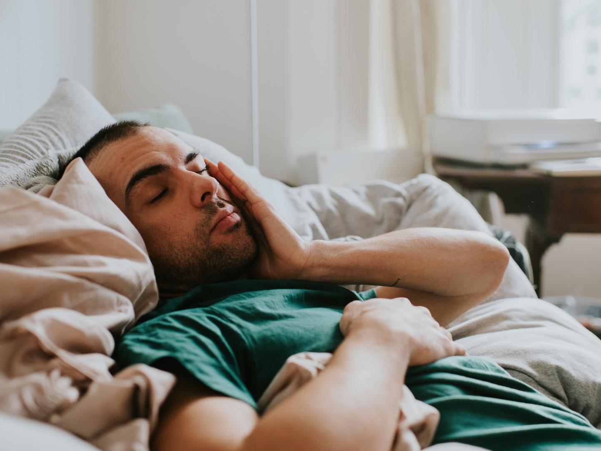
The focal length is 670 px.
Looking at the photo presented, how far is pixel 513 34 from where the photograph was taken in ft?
9.08

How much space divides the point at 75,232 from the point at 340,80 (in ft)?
6.25

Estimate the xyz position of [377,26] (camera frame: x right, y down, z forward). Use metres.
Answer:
(0.29, -0.76, 2.53)

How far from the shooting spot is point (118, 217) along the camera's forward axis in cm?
90

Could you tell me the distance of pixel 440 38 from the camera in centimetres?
251

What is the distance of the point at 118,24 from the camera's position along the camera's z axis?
2.33 metres

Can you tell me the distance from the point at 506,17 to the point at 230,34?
3.91 feet

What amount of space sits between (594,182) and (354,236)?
995 mm

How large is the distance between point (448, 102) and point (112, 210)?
1.95 meters

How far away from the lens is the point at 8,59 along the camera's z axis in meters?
1.63

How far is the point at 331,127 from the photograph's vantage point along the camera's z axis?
2549 mm

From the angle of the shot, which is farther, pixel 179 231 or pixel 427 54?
pixel 427 54

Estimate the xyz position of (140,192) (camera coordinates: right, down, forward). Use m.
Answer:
(-0.25, -0.05, 1.05)

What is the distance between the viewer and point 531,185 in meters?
2.07

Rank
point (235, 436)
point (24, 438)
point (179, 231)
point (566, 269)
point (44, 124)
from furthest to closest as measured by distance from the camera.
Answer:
point (566, 269), point (44, 124), point (179, 231), point (235, 436), point (24, 438)

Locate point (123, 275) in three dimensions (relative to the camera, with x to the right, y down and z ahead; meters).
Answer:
(-0.21, 0.06, 0.79)

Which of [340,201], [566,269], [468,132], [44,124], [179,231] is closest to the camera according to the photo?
[179,231]

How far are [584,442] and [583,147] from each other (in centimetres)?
159

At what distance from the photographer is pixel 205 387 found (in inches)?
27.4

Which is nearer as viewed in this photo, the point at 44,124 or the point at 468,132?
the point at 44,124

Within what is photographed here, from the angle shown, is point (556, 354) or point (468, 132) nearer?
point (556, 354)

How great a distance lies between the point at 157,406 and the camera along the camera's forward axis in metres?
0.63

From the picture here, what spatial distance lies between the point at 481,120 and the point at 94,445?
5.79ft
